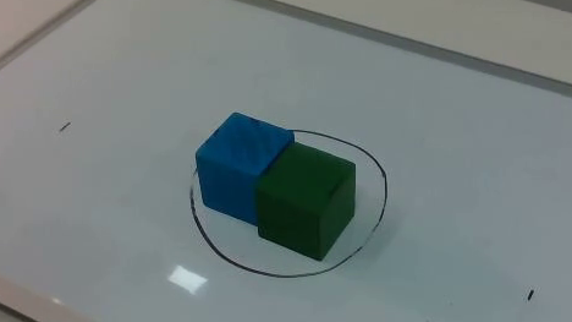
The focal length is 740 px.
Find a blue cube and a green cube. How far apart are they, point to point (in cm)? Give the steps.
Blue cube: at (246, 145), depth ≈ 49.6 cm
Green cube: at (304, 194), depth ≈ 46.8 cm
Gap in the image plane ≈ 5.3 cm
Depth gap = 49.6 − 46.8 = 2.8 cm
Total distance = √(gap in the image plane² + depth gap²) = √(5.3² + 2.8²) = 6.0 cm
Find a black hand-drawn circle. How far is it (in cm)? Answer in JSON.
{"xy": [251, 269], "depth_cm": 49.3}
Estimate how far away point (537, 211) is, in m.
0.525
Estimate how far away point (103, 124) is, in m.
0.598
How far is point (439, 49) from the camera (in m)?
0.655
